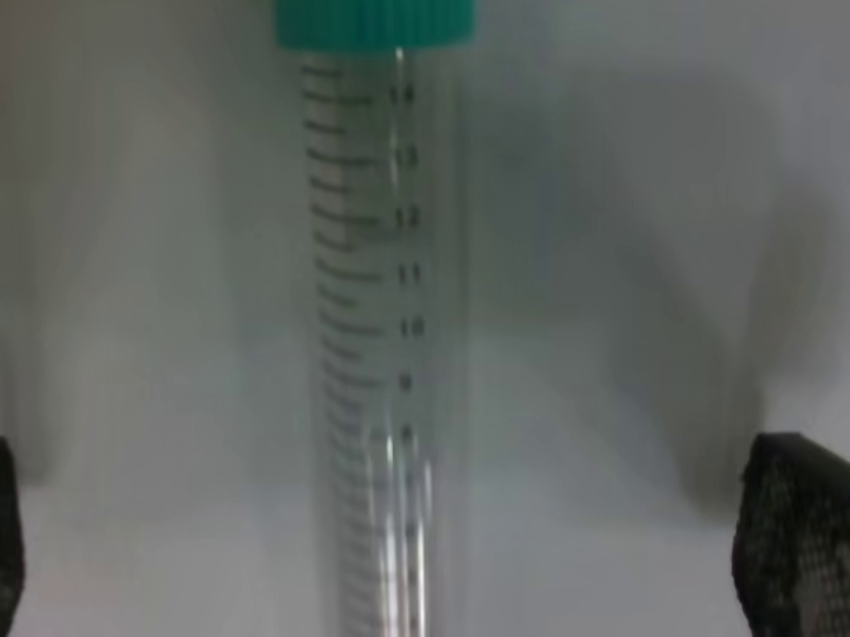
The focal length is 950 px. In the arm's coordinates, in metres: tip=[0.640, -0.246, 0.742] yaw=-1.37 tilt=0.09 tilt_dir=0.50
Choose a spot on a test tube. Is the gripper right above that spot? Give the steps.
Test tube: pixel (377, 324)
Where the gripper would land: (377, 449)
Error right in the picture ≈ 0.000 m
Error up in the picture ≈ 0.019 m
Picture right, in the arm's axes = (cos(yaw), sin(yaw)) = (cos(-1.37), sin(-1.37)) = (0.199, -0.980)
Picture up, in the arm's axes = (-sin(yaw), cos(yaw)) = (0.980, 0.199)
Move = error right × picture right + error up × picture up = 0.000 × (0.199, -0.980) + 0.019 × (0.980, 0.199) = (0.019, 0.004) m
Goal = tip + move = (0.640, -0.246) + (0.019, 0.004) = (0.659, -0.242) m
Length of the move = √(0.019² + 0.004²) = 0.019 m
Lined up (within 0.02 m)? 0.019 < 0.02, so yes
